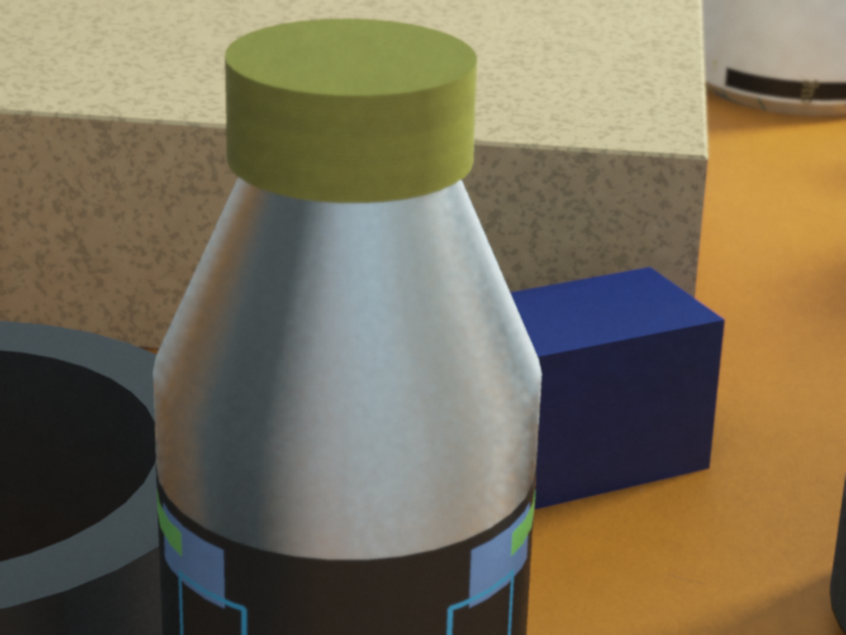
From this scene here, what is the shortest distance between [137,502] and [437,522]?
0.087 metres

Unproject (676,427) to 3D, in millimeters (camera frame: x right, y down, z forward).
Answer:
(54, 23, 405)

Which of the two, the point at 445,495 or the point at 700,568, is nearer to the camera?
the point at 445,495

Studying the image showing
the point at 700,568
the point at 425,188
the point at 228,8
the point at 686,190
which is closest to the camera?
the point at 425,188

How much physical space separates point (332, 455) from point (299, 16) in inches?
11.96

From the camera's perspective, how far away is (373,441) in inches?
8.78

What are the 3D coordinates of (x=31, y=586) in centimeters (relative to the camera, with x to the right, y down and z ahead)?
(-5.7, 3.9, 28.0)

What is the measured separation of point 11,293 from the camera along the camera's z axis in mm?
456

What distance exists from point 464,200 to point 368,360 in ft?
0.081

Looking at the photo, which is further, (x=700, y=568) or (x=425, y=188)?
(x=700, y=568)

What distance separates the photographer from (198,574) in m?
0.238

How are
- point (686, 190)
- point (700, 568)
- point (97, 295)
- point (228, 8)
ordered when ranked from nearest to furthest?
point (700, 568), point (686, 190), point (97, 295), point (228, 8)

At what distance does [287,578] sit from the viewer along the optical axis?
0.231 metres

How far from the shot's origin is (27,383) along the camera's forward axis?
352 mm

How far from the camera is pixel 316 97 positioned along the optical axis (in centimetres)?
21.4

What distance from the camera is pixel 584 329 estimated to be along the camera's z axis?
0.392 meters

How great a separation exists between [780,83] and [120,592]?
0.386 m

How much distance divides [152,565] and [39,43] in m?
0.226

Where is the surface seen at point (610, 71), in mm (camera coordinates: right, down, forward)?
(47, -61, 474)

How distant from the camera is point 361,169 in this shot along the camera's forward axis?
21.8cm

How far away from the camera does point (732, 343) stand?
0.470 metres

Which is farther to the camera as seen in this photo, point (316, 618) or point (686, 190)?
point (686, 190)
